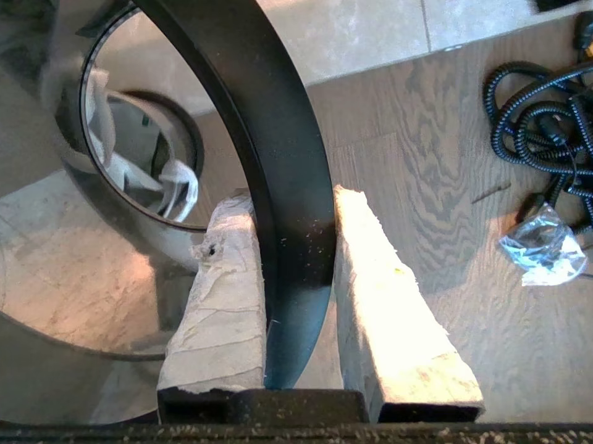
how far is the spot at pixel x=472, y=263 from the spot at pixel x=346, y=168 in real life ~35.8 centimeters
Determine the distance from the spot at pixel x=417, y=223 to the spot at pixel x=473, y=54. ~34.3 centimeters
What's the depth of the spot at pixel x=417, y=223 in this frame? ~85.9 centimeters
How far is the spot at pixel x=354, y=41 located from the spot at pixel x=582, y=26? ~44.0 centimeters
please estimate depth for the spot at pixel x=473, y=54 ~79.8 centimeters
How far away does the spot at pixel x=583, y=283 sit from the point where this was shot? ~95.5 centimeters
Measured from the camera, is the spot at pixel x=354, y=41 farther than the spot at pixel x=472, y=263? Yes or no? no
